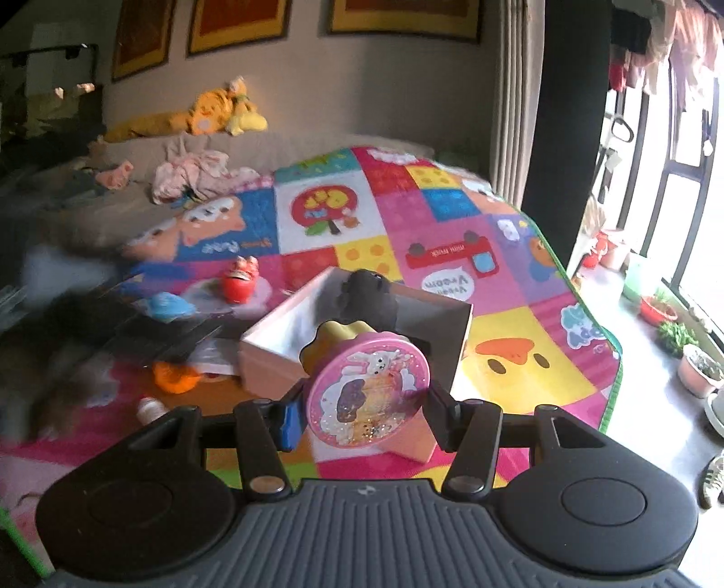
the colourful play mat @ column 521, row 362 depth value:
42.5 cm
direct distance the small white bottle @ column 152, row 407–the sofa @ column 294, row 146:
128.4 cm
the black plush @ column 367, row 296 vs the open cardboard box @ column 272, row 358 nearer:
The open cardboard box
